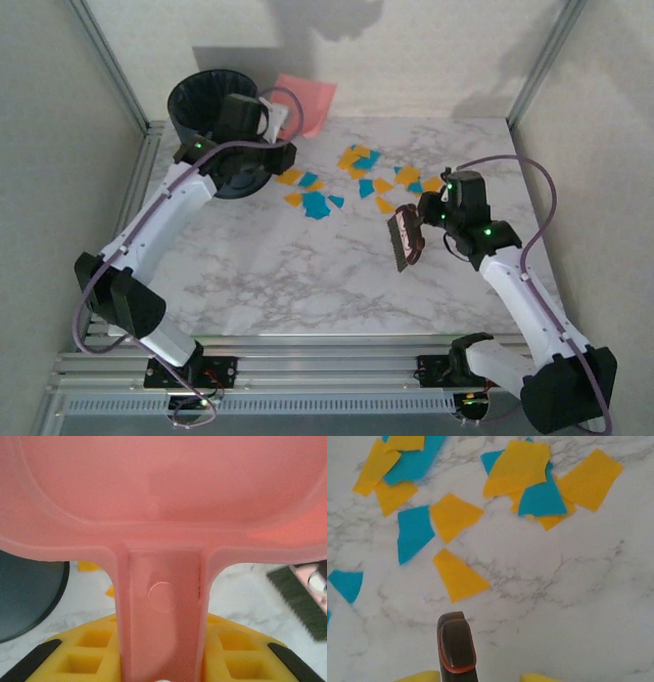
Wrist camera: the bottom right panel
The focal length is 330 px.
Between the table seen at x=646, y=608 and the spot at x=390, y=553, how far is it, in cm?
25.8 cm
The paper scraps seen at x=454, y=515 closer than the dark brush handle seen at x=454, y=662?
no
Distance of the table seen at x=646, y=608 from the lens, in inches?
10.6 in
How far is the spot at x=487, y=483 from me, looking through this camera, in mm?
356 mm
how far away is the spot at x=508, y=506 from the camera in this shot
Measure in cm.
34.0 cm
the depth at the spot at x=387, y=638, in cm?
32.3 cm
